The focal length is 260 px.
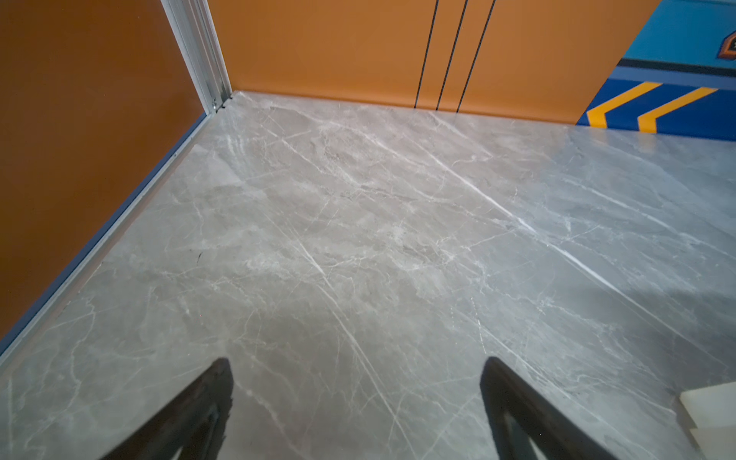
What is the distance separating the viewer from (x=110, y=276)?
20.5 cm

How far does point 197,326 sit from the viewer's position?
0.611ft

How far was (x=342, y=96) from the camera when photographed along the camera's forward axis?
44.1cm

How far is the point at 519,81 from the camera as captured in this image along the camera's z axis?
40.1cm

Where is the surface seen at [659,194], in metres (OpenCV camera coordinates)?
(0.357, -0.035, 0.309)

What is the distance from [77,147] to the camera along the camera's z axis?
242mm

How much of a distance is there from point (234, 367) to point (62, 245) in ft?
0.685

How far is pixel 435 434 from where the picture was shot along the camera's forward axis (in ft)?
0.511

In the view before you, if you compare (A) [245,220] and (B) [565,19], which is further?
(B) [565,19]

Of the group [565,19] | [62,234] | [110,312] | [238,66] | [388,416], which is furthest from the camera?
[238,66]

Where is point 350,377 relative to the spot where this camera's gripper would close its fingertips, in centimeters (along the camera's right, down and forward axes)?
(-0.8, 4.4, 7.7)

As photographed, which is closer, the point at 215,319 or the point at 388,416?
the point at 388,416

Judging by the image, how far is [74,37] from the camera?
23.5 cm

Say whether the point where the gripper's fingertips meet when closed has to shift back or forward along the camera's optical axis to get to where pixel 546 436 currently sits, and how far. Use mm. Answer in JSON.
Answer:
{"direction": "back", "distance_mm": 28}

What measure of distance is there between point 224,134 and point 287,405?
308 mm

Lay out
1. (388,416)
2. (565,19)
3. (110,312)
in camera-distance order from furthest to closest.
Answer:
(565,19), (110,312), (388,416)

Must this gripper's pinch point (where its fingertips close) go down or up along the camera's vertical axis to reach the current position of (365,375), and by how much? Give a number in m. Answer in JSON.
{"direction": "down", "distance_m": 0.044}

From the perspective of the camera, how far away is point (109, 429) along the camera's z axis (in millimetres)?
148

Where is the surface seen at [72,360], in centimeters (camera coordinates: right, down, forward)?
(-18.9, 8.3, 16.8)

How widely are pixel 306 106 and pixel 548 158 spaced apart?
34.6 cm

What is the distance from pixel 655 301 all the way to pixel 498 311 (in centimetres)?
14.2

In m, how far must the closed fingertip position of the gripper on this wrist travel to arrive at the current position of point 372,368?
0.090

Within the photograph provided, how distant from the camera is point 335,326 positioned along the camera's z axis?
0.630 feet

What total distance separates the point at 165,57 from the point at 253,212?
25.7 centimetres

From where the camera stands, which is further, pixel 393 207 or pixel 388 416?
pixel 393 207

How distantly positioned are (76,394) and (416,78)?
483 mm

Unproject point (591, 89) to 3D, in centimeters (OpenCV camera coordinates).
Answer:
(35.8, -19.8, 40.1)
